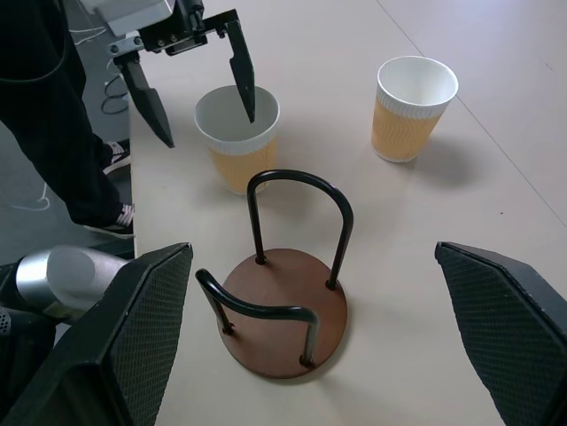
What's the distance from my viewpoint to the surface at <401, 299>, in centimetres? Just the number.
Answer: 28.4
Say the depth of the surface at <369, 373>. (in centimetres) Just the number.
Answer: 25.5
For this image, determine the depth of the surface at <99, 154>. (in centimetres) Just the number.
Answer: 121.9
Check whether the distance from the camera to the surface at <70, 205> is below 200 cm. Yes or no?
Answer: yes
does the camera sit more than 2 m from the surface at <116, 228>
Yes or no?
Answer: no
